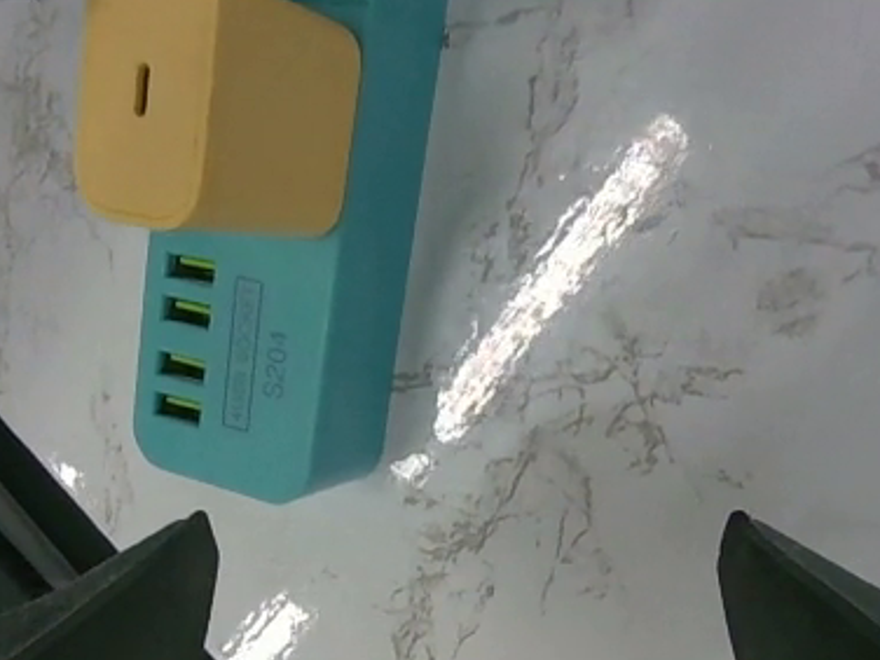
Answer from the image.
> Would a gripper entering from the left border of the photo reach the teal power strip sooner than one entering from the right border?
Yes
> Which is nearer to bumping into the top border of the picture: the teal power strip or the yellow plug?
The yellow plug
